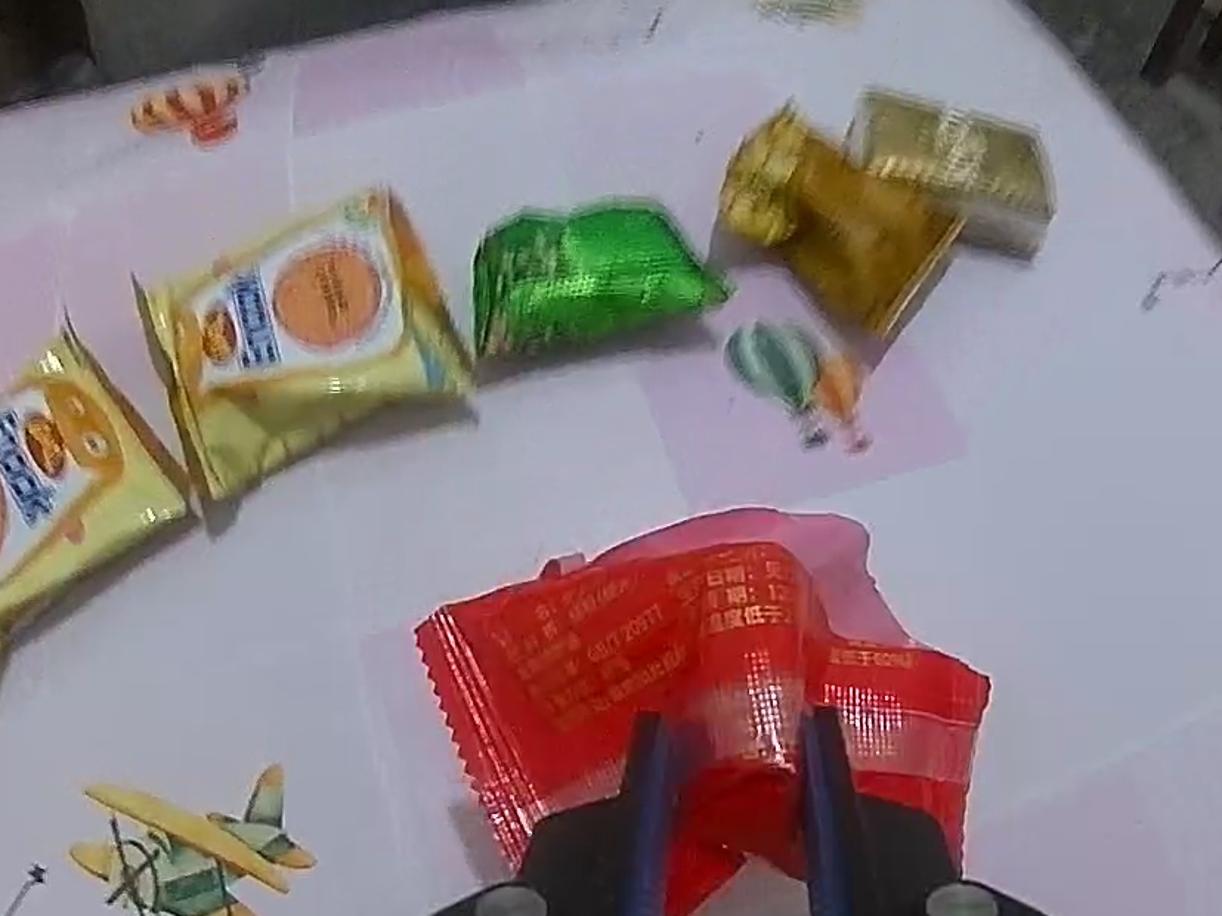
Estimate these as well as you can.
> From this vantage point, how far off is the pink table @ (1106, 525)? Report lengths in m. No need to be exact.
About 0.28 meters.
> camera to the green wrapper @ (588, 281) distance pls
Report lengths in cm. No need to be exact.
About 27 centimeters.
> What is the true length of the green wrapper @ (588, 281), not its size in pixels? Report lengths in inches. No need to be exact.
About 3 inches.
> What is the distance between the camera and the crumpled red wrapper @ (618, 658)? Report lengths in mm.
About 136 millimeters.
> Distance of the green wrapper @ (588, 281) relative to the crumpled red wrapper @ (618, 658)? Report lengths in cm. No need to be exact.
About 16 centimeters.
